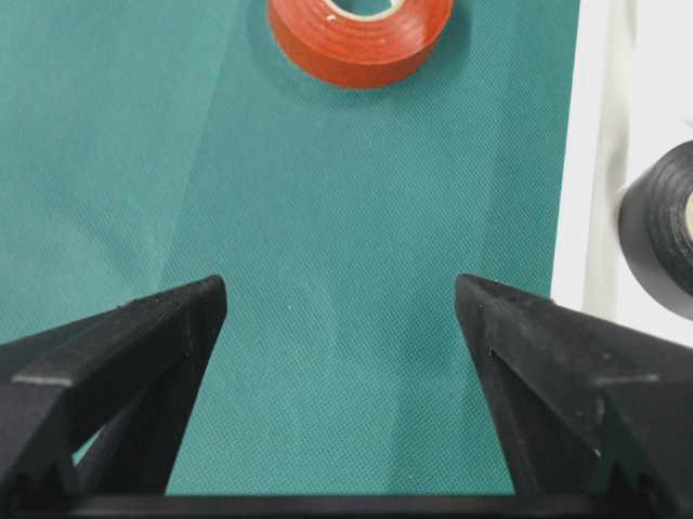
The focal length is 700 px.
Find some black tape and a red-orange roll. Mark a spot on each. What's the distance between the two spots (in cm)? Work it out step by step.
Black tape: pixel (653, 229), depth ≈ 26.2 cm
Red-orange roll: pixel (348, 49), depth ≈ 26.8 cm
Difference across the image ≈ 13.3 cm
Depth difference = 26.8 - 26.2 = 0.6 cm
Distance = √(difference across the image² + depth difference²) = √(13.3² + 0.6²) = 13.3 cm
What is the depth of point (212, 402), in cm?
24.6
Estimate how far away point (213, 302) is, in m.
0.148
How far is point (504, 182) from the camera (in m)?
0.282
